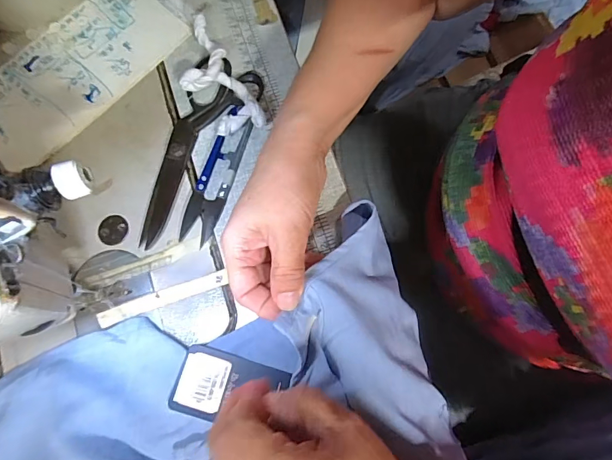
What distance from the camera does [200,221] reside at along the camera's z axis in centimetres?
33.3

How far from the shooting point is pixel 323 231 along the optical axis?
1.064 ft

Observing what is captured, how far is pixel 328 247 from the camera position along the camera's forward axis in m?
0.319

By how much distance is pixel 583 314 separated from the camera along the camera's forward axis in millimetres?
248

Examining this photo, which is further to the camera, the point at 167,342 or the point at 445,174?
the point at 445,174

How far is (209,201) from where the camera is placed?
33.4 centimetres

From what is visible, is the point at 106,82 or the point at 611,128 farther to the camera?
the point at 106,82

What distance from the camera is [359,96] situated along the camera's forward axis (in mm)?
292

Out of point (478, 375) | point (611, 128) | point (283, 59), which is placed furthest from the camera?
point (478, 375)

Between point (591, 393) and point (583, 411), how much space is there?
2.0 centimetres

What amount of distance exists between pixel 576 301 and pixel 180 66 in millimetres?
362

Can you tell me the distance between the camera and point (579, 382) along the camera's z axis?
394 mm

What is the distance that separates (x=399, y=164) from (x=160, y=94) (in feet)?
0.947

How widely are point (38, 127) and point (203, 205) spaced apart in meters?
0.164

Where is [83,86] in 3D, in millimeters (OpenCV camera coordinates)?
(-196, -127, 367)

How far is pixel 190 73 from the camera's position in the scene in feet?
1.093

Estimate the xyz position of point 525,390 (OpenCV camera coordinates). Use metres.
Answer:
(0.235, 0.172, 0.424)

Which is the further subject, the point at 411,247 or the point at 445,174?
the point at 411,247

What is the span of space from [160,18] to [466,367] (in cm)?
48.2

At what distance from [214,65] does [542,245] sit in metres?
0.286

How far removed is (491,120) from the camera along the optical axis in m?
0.354

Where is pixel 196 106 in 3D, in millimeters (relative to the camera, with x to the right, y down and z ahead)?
(-93, -106, 350)

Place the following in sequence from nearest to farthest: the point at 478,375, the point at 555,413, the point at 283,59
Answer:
the point at 283,59, the point at 555,413, the point at 478,375
